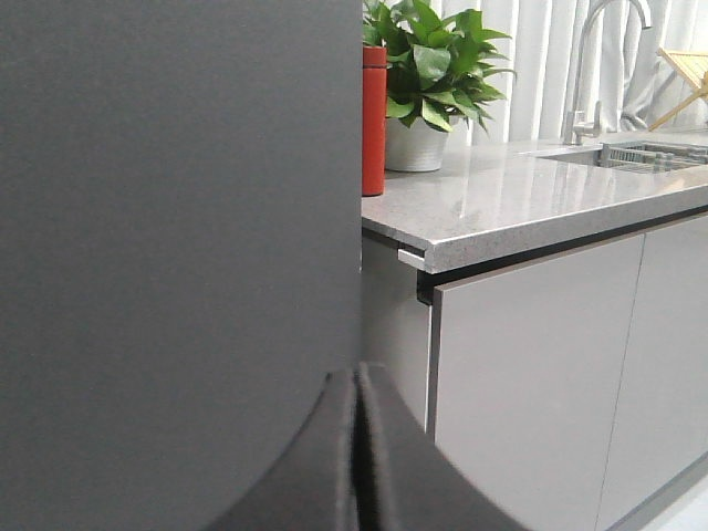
Give an estimate of the distance between pixel (616,251) and pixel (141,311). (Unit: centimeters)
About 78.2 cm apart.
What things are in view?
A dark grey panel, a red cylinder, a potted plant, a countertop with a sink and faucet, pale cabinets, a wooden item, a white curtain-like backdrop and a blurry dark gripper part.
What's the 3D distance pixel (512,343) to pixel (41,487), in centimeters?
roughly 61.9 cm
For my depth test, please say which of pixel (512,343) and the potted plant located at (425,65) is the farther object.
The potted plant located at (425,65), by depth.
How far is the red bottle located at (374,116) away from the potted plant located at (425,65), in centimeters?
Roughly 19.5 cm in a straight line.
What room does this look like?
A kitchen
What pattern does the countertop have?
It has a fine speckled, stone-like pattern.
